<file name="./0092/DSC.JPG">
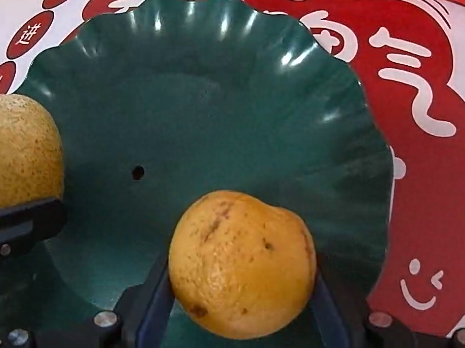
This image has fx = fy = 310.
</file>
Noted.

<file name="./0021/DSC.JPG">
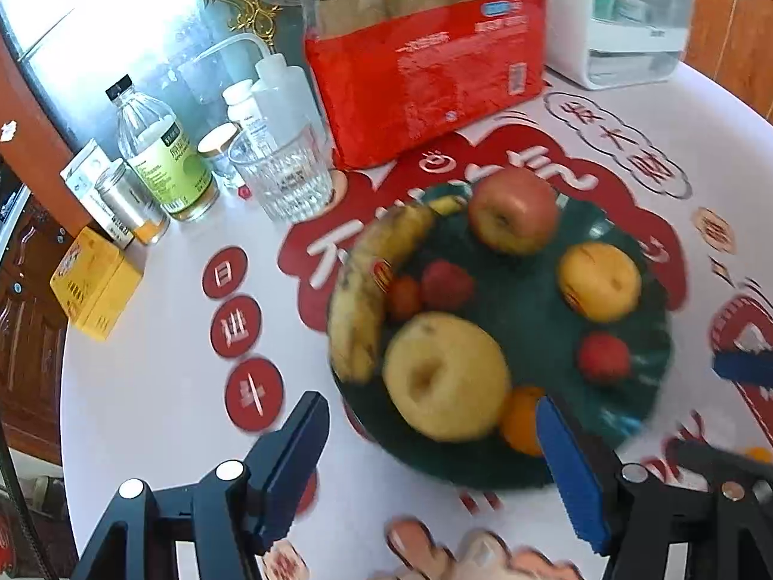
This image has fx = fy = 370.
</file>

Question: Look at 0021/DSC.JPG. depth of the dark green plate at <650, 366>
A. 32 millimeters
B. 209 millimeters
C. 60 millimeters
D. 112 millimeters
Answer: B. 209 millimeters

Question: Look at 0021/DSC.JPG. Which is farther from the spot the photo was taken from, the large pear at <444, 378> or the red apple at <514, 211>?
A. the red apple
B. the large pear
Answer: A. the red apple

